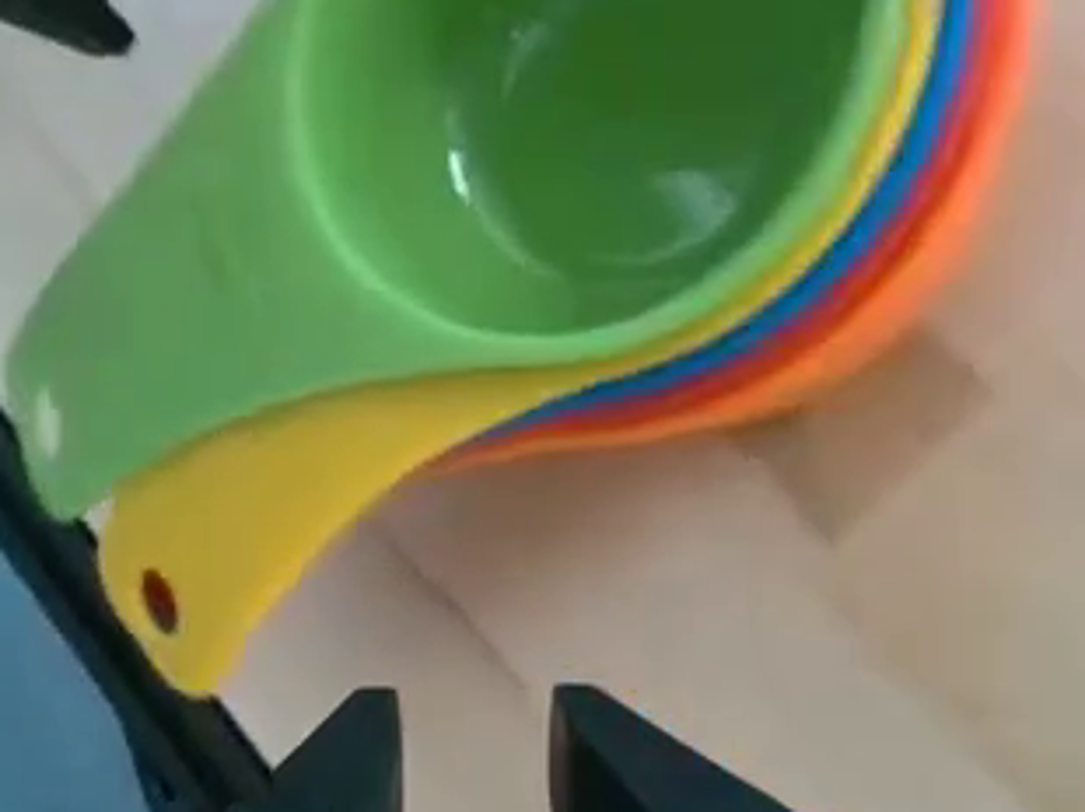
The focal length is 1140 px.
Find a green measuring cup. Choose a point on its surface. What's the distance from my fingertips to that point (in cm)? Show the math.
Where the fingertips would meet: pixel (490, 734), depth: about 10.9 cm
Green measuring cup: pixel (516, 134), depth: about 14.5 cm
Forward = object depth - fingertip depth = 14.5 - 10.9 = 3.6 cm
Right of the fingertips: about 0.7 cm
Down from the fingertips: about -7.0 cm
Total distance = sqrt(forward^2 + right^2 + down^2) = sqrt(3.6^2 + 0.7^2 + (-7.0)^2) = 7.9 cm
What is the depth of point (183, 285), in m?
0.146
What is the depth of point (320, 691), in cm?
21.1
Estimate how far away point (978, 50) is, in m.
0.107
